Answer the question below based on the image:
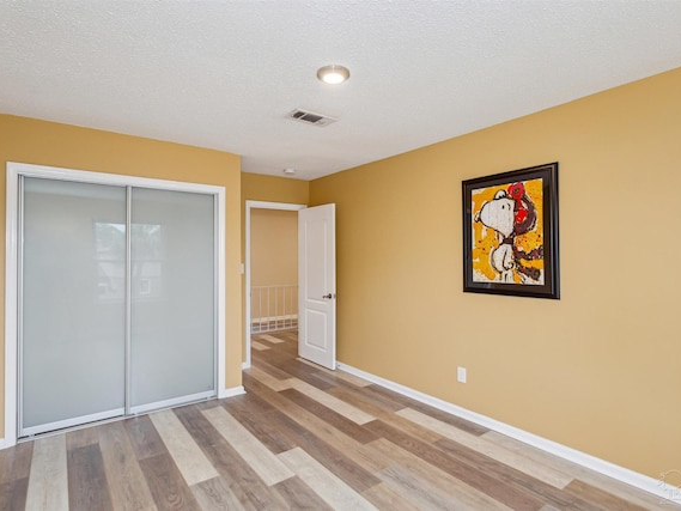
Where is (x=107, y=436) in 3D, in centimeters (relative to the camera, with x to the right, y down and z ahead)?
(-184, 142, 296)

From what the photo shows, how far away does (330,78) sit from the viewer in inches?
87.5

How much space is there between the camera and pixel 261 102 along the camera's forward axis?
262cm

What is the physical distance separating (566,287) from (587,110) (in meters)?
1.20

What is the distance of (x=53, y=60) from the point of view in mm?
2049

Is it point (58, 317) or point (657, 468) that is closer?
point (657, 468)

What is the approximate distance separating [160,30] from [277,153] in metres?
2.16

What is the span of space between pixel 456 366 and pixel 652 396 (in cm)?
141

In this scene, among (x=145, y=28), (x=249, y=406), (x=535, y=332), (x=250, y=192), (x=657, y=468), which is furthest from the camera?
(x=250, y=192)

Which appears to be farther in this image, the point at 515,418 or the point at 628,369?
the point at 515,418

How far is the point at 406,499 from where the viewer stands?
86.3 inches

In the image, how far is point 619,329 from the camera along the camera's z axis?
237cm

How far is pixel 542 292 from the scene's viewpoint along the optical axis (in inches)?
107

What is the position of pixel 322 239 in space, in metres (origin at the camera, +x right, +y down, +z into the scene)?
(-0.23, -0.20, 4.77)

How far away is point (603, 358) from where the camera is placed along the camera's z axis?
2.44 m

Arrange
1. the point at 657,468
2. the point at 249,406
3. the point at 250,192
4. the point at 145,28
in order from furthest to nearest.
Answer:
the point at 250,192
the point at 249,406
the point at 657,468
the point at 145,28

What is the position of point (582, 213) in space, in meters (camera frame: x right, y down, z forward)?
(1.62, -0.28, 2.52)

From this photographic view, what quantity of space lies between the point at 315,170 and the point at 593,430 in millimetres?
3721

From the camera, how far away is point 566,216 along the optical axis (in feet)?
8.52

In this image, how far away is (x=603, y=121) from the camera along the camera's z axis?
2.43 m

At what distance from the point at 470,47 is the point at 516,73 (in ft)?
1.49

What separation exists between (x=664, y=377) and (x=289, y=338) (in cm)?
516

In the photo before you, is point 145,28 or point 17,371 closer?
point 145,28
